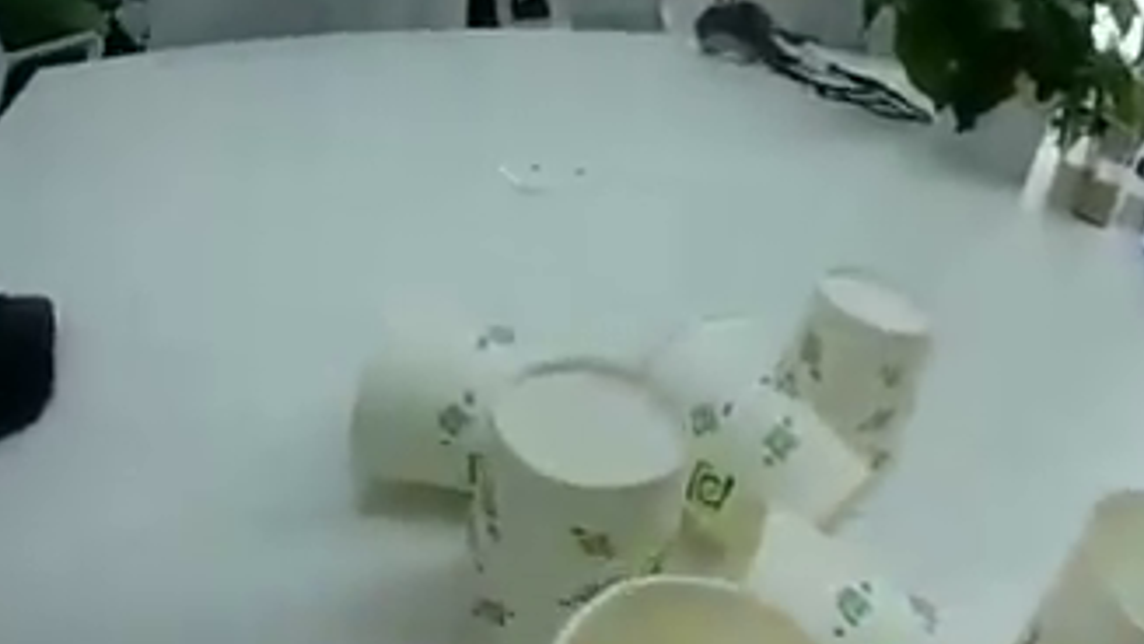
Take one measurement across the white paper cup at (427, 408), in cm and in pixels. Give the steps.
Real span ~ 6.3 cm
Endpoints: (389, 481), (472, 323)
Apparent span = sqrt((472 - 389)**2 + (481 - 323)**2) = 178 px
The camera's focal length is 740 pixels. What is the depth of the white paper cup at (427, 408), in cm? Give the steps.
Depth = focal length * real span / apparent span = 740 * 6.3 / 178 = 26.2 cm
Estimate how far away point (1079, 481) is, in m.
0.31
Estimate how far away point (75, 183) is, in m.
0.50
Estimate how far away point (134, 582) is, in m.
0.22
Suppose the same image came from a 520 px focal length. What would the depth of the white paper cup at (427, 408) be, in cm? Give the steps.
Depth = focal length * real span / apparent span = 520 * 6.3 / 178 = 18.4 cm
